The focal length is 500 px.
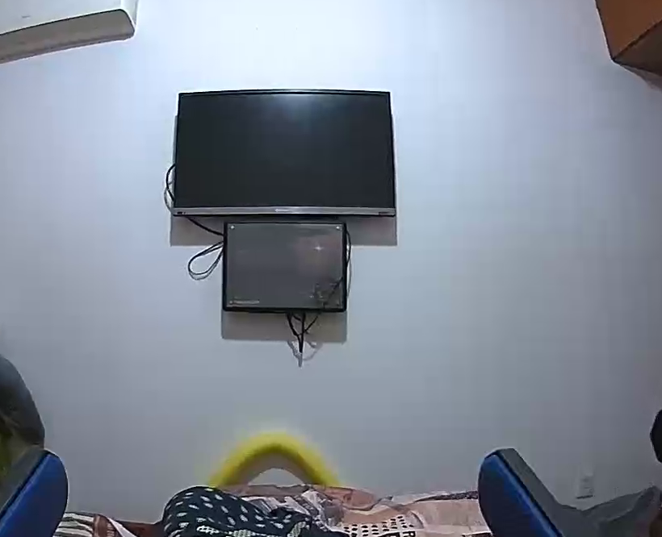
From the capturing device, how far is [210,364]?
156.1cm

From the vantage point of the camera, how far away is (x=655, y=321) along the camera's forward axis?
5.621ft

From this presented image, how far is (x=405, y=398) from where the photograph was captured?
1.604 metres

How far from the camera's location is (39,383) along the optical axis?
4.914 feet

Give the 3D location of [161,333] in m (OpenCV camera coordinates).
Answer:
(-0.556, 0.211, 1.554)

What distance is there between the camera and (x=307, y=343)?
5.218 feet

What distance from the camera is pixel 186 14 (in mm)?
1631

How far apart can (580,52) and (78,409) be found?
241.3 centimetres

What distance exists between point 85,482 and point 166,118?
4.368 ft

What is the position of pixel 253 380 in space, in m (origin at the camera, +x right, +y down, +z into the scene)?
(-0.249, 0.366, 1.569)

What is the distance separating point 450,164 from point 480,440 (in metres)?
0.967

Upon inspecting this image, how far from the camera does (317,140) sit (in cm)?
157.6

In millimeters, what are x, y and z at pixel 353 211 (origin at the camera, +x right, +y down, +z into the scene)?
(72, -181, 1568)

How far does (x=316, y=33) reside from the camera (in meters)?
1.661

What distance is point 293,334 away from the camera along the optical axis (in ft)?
5.215

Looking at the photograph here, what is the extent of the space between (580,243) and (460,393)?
2.391ft

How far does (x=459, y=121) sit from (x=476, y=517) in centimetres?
131.9

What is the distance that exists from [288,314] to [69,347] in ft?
2.531
